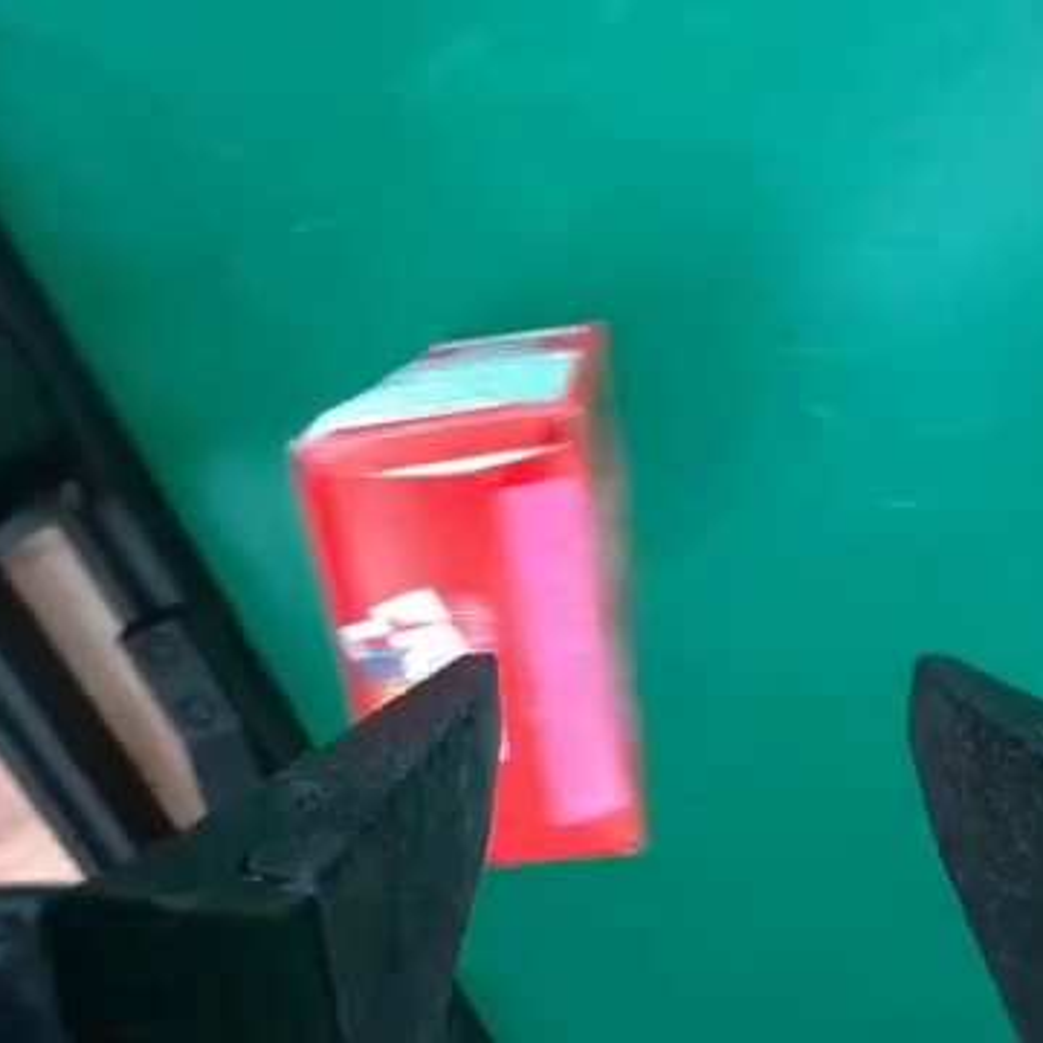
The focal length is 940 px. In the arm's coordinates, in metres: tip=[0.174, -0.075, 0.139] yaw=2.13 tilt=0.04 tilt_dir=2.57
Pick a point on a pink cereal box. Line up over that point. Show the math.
Pink cereal box: at (485, 595)
Spot straight below the gripper: (642, 424)
Offset right in the picture ≈ -0.029 m
Offset up in the picture ≈ 0.001 m
Picture right, in the arm's axes = (cos(yaw), sin(yaw)) = (cos(2.13), sin(2.13)) = (-0.531, 0.848)
Picture up, in the arm's axes = (-sin(yaw), cos(yaw)) = (-0.848, -0.531)
Move = offset right × picture right + offset up × picture up = -0.029 × (-0.531, 0.848) + 0.001 × (-0.848, -0.531) = (0.015, -0.025) m
Goal = tip + move = (0.174, -0.075) + (0.015, -0.025) = (0.189, -0.100) m
Distance to move = √(0.015² + (-0.025)²) = 0.029 m
Lined up before moving (within 0.02 m)? 0.029 ≥ 0.02, so no
